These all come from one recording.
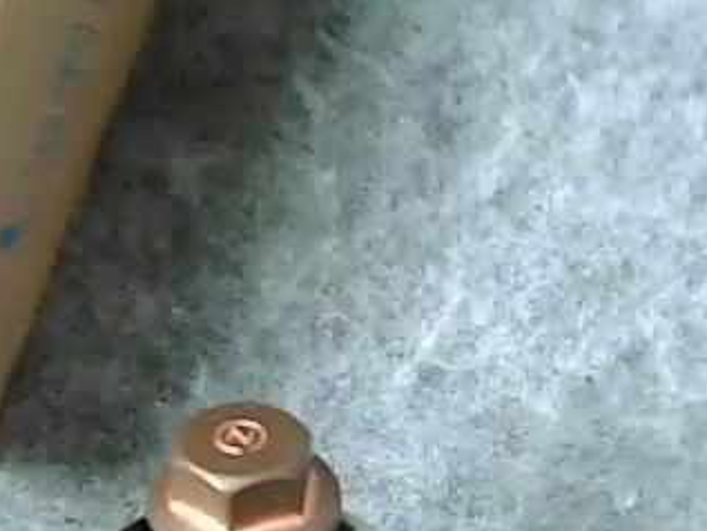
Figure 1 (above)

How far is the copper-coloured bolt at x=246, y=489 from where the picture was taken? 10.5 centimeters.
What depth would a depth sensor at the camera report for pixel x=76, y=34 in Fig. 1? 12.4 centimeters.
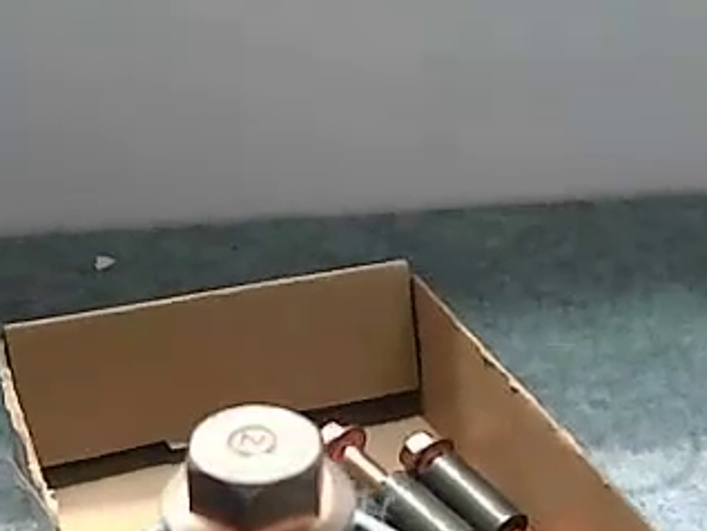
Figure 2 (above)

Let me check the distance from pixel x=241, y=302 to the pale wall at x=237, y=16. 17.0 centimeters.
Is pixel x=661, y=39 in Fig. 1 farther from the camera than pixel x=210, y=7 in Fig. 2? No.
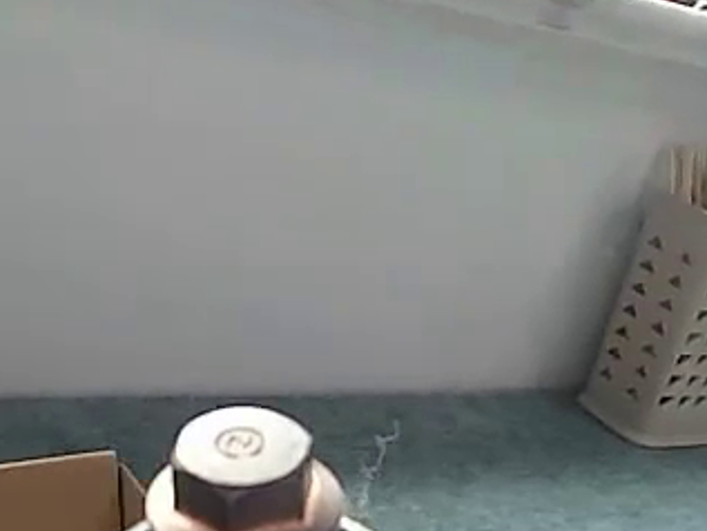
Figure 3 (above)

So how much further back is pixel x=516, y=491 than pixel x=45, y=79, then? 10.6 centimeters.
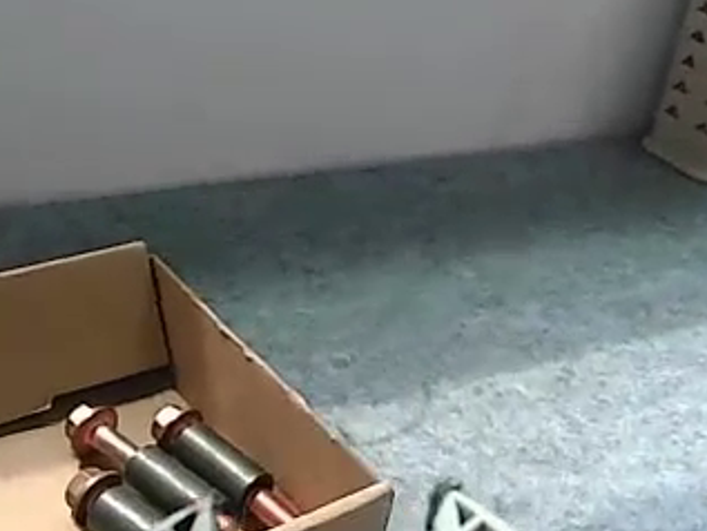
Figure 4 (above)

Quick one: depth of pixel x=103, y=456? 34.7 centimeters.
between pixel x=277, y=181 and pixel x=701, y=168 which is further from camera Pixel x=701, y=168.
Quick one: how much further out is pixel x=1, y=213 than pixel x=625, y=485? 10.4 centimeters.
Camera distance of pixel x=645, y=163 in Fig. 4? 66.3 centimeters.
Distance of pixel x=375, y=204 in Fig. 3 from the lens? 58.4 centimeters.
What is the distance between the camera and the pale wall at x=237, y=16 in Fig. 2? 45.9 centimeters.
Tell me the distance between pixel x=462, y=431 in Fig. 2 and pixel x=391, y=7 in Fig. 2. 21.4 centimeters.
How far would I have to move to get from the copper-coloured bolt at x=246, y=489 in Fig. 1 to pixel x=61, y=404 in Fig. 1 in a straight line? 6.6 centimeters.
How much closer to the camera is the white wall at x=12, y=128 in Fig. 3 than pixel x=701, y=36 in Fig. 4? 18.1 centimeters.
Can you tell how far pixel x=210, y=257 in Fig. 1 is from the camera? 15.4 centimeters.
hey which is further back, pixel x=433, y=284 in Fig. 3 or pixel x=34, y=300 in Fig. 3 Pixel x=433, y=284 in Fig. 3.
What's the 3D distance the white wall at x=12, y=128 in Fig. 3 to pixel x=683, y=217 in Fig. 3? 42.1 centimeters.
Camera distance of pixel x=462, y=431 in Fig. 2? 36.1 centimeters.
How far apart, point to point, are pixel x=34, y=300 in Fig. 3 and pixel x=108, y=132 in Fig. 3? 9.3 centimeters.
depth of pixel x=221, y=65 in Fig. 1 14.9 centimeters.
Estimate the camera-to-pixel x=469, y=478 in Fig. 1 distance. 15.6 centimeters.
